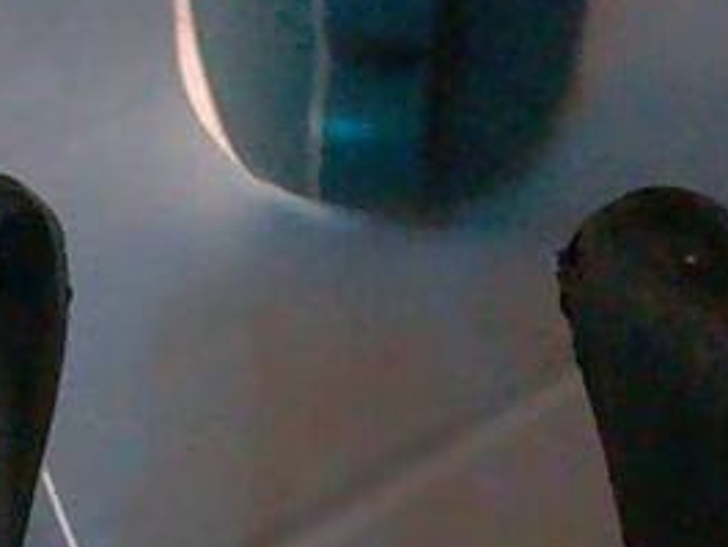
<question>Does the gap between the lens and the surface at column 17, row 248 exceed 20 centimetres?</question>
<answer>No</answer>
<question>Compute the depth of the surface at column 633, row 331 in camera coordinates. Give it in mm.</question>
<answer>Around 92 millimetres</answer>
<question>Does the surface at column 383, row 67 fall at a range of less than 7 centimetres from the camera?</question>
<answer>No</answer>
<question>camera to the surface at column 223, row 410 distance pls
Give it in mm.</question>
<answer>Around 157 millimetres</answer>
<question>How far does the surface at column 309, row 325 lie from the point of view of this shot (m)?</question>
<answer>Around 0.172 metres</answer>
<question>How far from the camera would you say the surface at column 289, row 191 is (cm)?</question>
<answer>Around 18.2 centimetres</answer>
